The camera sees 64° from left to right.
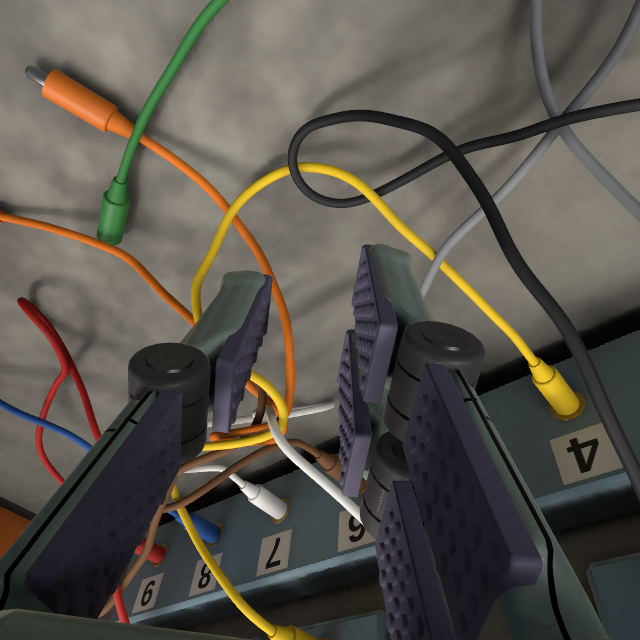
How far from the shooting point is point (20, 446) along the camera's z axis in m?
0.393

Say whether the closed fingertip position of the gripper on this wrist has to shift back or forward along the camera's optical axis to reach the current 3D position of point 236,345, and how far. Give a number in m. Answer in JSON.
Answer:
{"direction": "back", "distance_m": 0.025}

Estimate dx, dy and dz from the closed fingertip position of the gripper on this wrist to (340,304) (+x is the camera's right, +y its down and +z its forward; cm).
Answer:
(1.5, -1.3, 14.8)

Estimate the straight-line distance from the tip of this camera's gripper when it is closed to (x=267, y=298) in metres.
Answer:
0.016

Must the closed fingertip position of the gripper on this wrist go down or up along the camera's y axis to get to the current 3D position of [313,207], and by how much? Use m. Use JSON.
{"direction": "up", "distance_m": 0.058}

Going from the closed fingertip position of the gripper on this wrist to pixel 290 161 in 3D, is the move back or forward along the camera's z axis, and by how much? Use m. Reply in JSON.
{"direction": "forward", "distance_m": 0.078}

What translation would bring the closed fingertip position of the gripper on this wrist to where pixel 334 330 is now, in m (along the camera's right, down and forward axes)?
(0.012, 0.001, 0.160)

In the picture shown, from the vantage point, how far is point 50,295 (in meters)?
0.289

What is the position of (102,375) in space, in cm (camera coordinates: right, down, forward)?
(-14.2, 3.6, 33.1)

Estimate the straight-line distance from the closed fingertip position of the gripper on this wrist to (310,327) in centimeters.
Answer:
16.0

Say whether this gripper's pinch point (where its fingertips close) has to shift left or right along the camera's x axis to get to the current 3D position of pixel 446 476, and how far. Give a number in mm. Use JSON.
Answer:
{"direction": "right", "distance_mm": 21}

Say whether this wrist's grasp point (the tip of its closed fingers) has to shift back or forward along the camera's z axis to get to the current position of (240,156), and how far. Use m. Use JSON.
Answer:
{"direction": "forward", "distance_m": 0.097}

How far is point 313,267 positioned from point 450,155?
0.113 metres

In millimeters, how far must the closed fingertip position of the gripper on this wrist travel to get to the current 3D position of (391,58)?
129

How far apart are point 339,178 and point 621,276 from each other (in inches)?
6.01

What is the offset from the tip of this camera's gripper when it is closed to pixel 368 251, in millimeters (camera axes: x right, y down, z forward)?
(16, -23, 1)

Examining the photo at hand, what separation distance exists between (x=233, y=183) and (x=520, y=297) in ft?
0.514

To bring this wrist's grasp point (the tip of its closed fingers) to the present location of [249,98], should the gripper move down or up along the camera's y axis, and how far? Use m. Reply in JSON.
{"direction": "up", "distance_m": 0.097}

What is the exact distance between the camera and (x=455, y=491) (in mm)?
65

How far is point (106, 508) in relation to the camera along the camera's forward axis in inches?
2.58
